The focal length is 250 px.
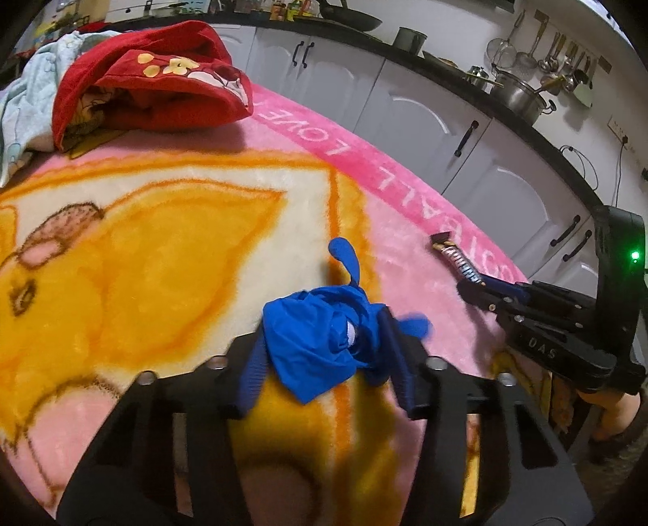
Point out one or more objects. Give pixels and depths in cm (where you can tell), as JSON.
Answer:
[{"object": "red cloth", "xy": [154, 85], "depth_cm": 12.9}, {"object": "crumpled blue plastic glove", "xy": [324, 336], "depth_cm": 9.5}, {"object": "wrapper", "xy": [456, 257], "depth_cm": 18.5}, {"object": "pale blue cloth", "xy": [24, 101]}]

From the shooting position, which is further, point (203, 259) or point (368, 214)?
point (368, 214)

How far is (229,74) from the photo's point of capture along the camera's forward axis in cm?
17.8

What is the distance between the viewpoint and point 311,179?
210 millimetres

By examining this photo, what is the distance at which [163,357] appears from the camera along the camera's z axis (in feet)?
0.292

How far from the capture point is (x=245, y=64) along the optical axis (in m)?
1.006

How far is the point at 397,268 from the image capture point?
17.4 centimetres

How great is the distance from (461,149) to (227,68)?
2.146 ft

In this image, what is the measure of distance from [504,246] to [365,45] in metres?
0.801

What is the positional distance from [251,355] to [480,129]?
2.456 feet

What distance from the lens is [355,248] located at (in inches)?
6.80

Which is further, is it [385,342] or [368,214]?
[368,214]

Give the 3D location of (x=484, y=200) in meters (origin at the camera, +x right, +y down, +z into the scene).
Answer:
(0.470, -0.167, 0.605)

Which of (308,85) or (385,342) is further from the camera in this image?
(308,85)

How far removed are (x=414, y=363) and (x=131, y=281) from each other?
5.47 inches

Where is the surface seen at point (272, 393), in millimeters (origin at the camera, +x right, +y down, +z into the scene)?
(-23, 61, 98)

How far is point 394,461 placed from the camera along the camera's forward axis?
0.089 meters

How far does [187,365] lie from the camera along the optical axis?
0.092 meters
